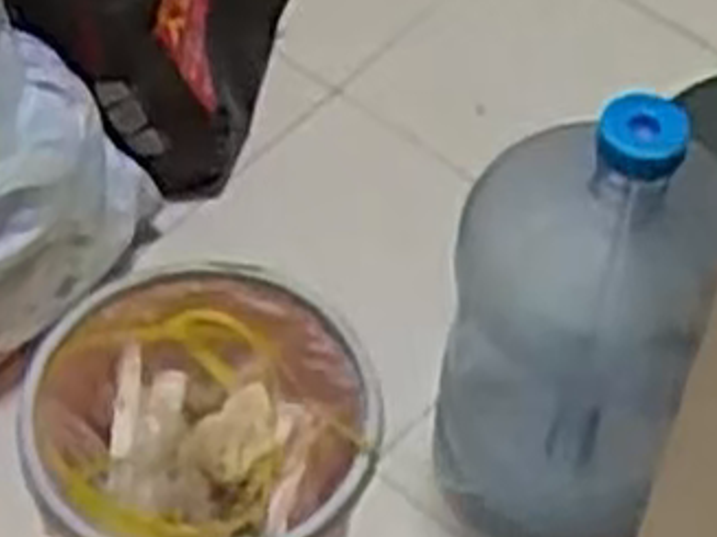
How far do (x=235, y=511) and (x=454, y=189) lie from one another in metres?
0.534

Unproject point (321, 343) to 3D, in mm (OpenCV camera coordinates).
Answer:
(-26, 51, 1160)

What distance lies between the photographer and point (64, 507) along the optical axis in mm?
1074

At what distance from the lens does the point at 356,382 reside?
3.750 feet

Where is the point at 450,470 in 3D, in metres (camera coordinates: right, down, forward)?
(0.069, 0.152, 1.281)

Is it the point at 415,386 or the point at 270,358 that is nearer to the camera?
the point at 270,358

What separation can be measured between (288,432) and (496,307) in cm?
18.0

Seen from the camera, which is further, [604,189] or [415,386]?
[415,386]

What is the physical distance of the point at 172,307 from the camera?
1191mm

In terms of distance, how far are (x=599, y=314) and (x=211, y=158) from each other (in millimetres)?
497

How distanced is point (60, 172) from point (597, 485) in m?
0.480

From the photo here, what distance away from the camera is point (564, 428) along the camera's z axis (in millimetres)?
1215

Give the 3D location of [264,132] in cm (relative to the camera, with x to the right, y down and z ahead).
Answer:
(-8.9, -12.8, 157.1)

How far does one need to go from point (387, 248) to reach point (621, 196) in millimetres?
451

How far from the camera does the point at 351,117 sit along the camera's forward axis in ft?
5.197

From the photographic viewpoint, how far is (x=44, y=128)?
1316mm

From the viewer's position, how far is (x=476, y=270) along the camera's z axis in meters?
1.244

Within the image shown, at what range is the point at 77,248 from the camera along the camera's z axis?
140.3 cm

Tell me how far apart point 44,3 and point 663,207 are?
1.738ft

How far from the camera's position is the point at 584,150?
118.7 centimetres
